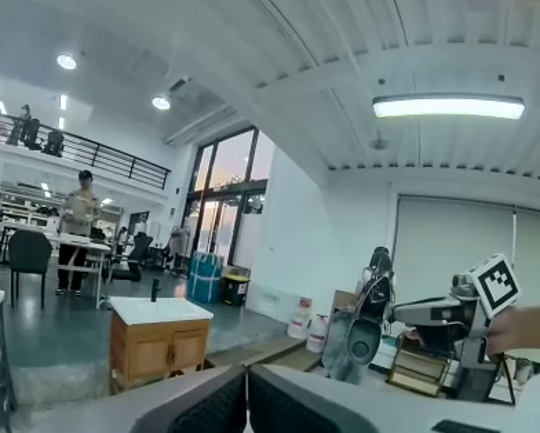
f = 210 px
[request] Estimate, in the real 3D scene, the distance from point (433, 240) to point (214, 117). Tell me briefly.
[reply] About 5.90 meters, straight-line.
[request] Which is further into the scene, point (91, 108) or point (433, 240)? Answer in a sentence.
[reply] Point (91, 108) is farther.
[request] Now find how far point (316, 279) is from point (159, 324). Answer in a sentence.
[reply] I get 2.64 meters.
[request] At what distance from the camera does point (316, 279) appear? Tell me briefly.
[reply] 3.18 meters.
